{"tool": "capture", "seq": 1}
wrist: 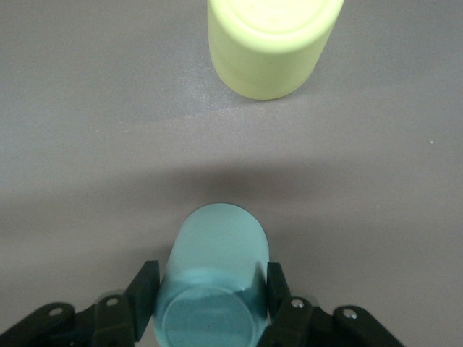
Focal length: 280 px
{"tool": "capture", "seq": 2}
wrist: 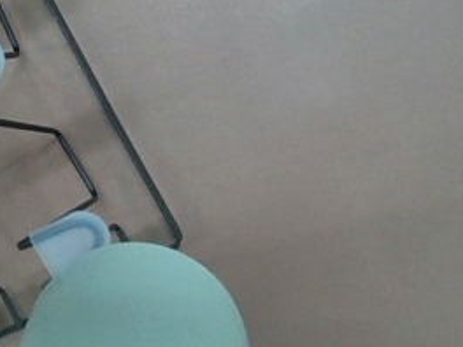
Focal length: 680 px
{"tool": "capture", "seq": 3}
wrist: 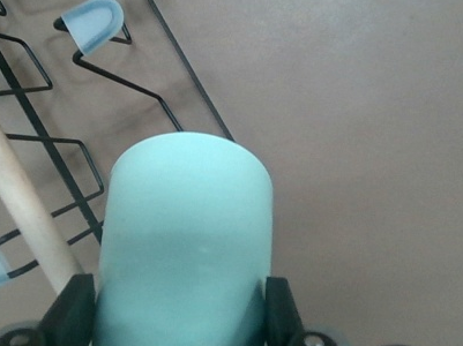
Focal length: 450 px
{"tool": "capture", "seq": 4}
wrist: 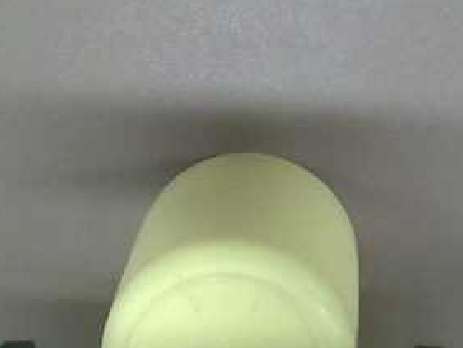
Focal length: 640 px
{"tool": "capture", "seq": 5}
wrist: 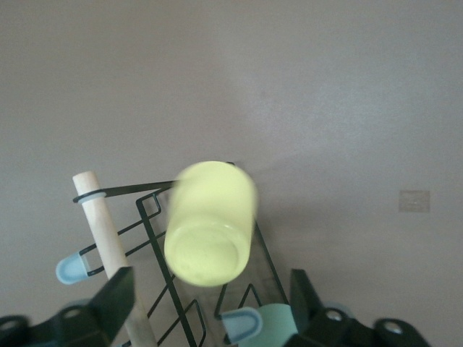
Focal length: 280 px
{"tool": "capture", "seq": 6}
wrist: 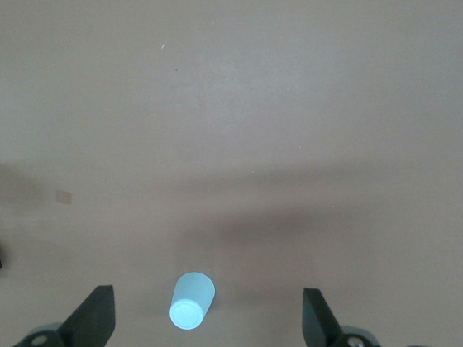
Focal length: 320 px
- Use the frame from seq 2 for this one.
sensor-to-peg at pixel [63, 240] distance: 9.8 in
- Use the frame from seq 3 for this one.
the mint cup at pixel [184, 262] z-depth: 5.4 in
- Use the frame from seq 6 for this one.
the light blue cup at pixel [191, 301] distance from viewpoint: 20.6 in
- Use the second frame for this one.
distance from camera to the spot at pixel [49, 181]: 14.7 in
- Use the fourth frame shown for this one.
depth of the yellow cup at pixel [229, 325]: 5.4 in
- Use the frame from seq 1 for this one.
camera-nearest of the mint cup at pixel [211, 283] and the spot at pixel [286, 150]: The mint cup at pixel [211, 283]
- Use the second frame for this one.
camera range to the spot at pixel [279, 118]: 14.4 in
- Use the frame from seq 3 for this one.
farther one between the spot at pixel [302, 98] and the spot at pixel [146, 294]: The spot at pixel [302, 98]
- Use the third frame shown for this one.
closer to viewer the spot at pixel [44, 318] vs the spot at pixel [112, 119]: The spot at pixel [44, 318]
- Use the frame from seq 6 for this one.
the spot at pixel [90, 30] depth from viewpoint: 21.3 in
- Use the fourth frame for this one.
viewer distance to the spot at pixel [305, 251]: 5.7 in
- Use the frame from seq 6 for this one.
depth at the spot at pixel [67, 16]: 21.2 in
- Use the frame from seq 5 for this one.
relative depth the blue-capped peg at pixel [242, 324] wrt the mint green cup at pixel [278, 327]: -3.2 in
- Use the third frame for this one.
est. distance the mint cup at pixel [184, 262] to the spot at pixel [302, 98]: 8.6 in
